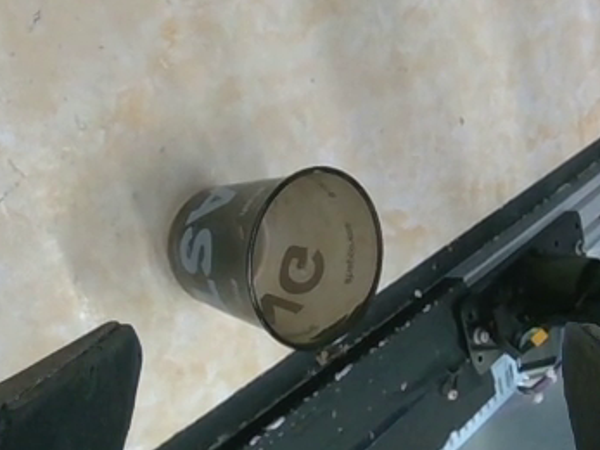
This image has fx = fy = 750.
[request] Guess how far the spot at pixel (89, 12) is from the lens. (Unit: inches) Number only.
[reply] 14.8
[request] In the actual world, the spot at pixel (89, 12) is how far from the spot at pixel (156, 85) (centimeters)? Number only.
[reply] 4.9
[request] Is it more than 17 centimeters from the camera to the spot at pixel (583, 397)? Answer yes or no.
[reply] No
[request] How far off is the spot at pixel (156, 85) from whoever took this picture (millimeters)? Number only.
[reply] 402
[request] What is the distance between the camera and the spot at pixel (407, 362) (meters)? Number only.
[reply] 0.551
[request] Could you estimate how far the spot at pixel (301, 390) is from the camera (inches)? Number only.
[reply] 19.3
